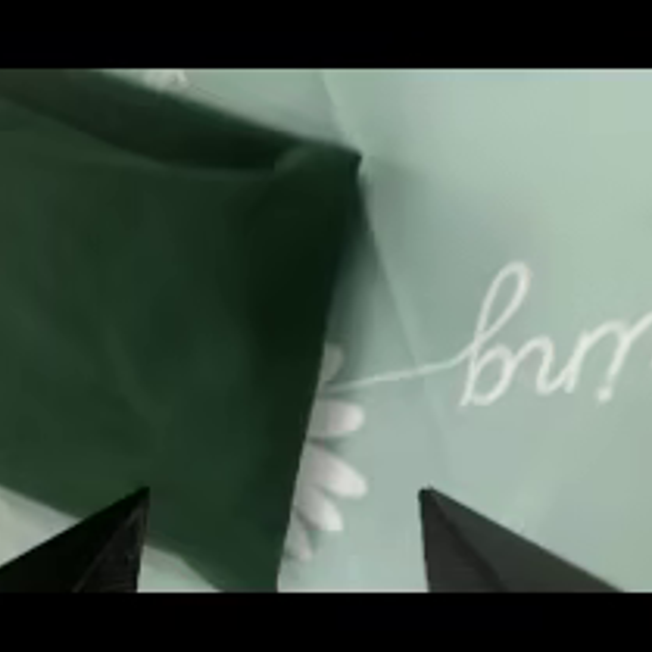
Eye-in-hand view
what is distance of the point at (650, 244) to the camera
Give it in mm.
Roughly 187 millimeters.

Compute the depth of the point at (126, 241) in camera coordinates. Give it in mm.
Depth: 255 millimeters.

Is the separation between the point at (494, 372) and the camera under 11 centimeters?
No

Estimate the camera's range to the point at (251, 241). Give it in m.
Roughly 0.234 meters.

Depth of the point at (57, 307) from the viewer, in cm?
The camera is 27.8 centimeters from the point at (57, 307).

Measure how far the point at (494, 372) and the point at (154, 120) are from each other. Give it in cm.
I get 14.2 centimeters.

